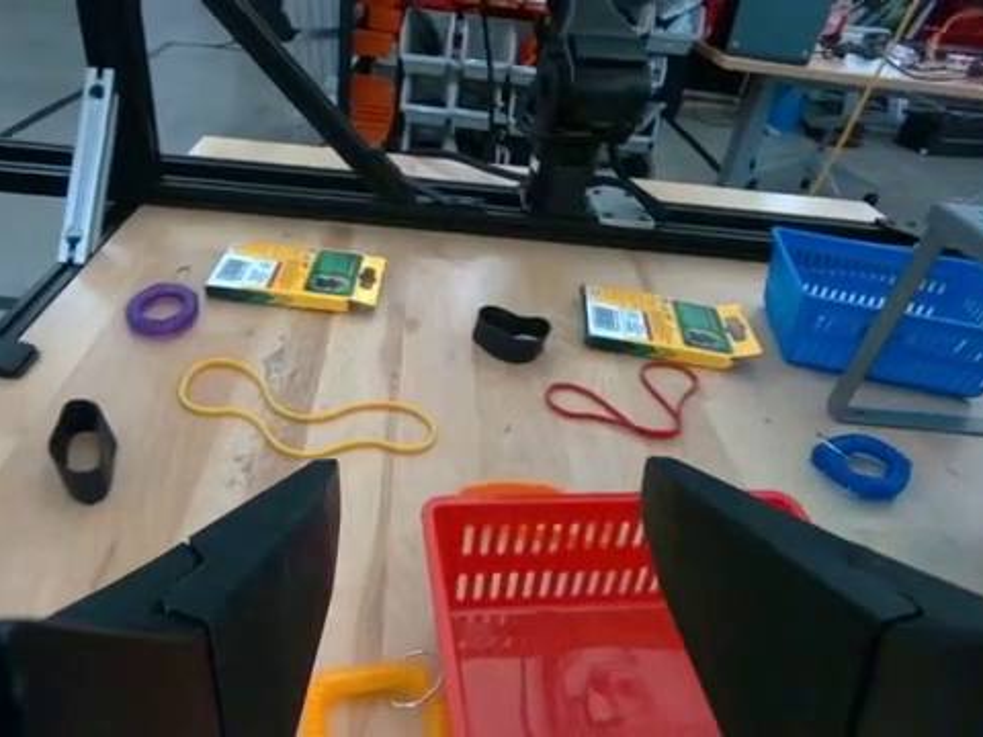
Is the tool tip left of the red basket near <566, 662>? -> yes
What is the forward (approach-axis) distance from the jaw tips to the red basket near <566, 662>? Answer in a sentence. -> Counting only the direction the gripper points, the red basket near <566, 662> is ahead of the jaw tips by 0.108 metres.
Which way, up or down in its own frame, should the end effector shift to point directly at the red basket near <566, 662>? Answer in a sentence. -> In the gripper's frame, pointing straight at the red basket near <566, 662> requires the gripper to move down.
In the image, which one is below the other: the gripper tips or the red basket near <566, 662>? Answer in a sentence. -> The red basket near <566, 662> appears below the gripper tips in the image.
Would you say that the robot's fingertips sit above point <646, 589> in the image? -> Yes.
